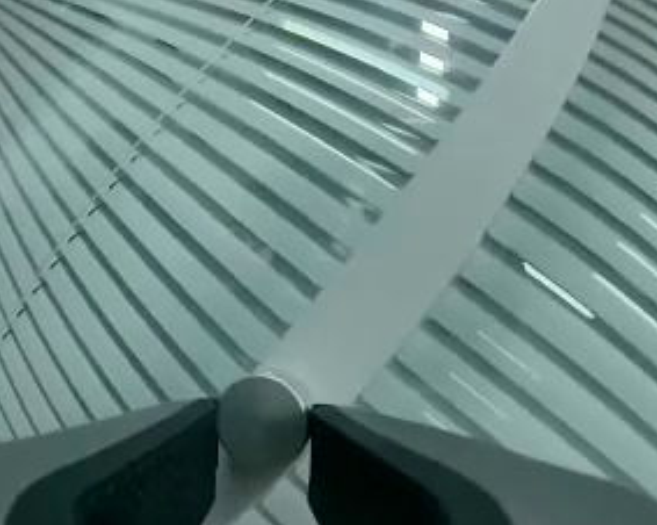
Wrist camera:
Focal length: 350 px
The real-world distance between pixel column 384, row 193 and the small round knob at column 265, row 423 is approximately 11.0 cm.
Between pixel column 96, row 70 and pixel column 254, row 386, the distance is 28.0 cm.
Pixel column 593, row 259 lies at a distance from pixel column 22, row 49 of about 53.0 cm.
